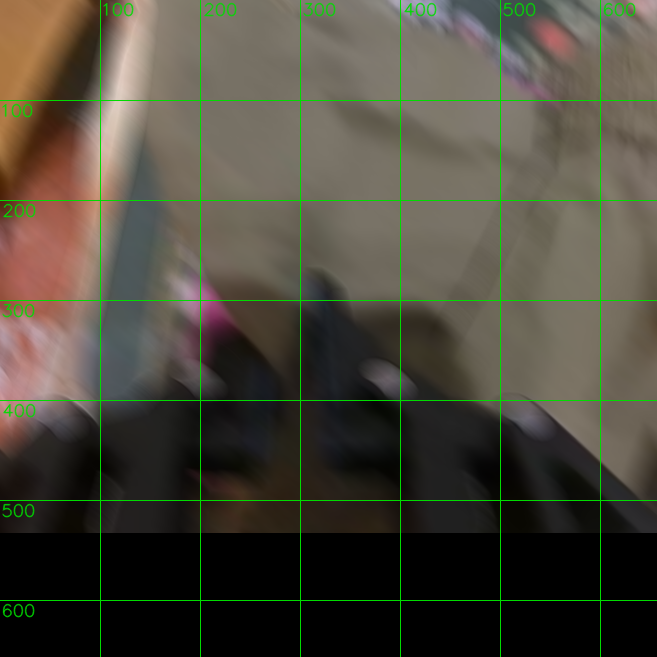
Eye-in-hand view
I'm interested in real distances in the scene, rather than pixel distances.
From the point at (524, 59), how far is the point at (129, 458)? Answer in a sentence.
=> The point at (524, 59) and the point at (129, 458) sit about 0.227 meters from each other.
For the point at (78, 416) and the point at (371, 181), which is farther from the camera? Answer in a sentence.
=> Ranking the point at (78, 416) and the point at (371, 181) by depth, the farther comes out as the point at (371, 181).
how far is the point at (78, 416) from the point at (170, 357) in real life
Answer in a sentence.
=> As the crow flies, the point at (170, 357) to the point at (78, 416) is 0.071 meters.
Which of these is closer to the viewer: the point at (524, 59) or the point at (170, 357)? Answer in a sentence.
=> In the depth comparison of the point at (524, 59) and the point at (170, 357), the closer one is the point at (170, 357).
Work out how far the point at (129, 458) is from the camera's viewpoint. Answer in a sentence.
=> The estimated depth of the point at (129, 458) from the camera is 0.061 meters.
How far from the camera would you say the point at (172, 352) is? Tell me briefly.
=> The camera depth at the point at (172, 352) is 0.136 meters.
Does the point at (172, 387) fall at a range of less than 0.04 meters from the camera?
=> nope
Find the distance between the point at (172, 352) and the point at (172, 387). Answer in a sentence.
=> The direct distance between the point at (172, 352) and the point at (172, 387) works out to 0.061 meters.
